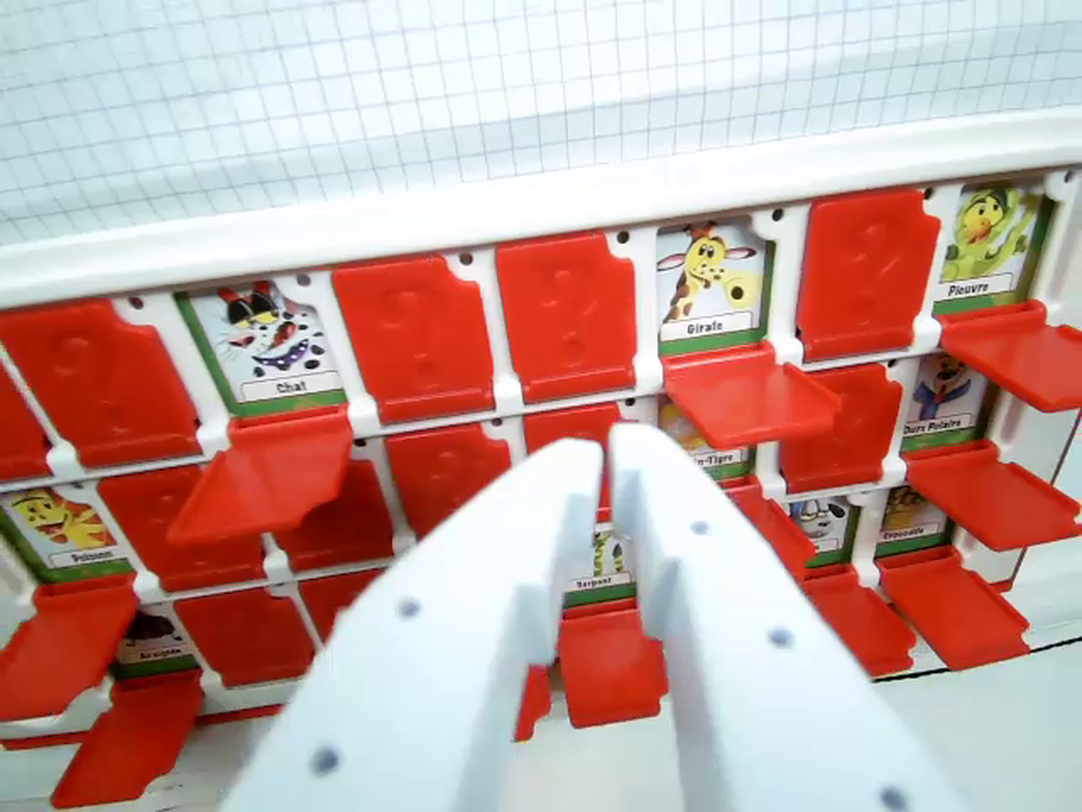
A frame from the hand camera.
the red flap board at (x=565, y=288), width 27 mm
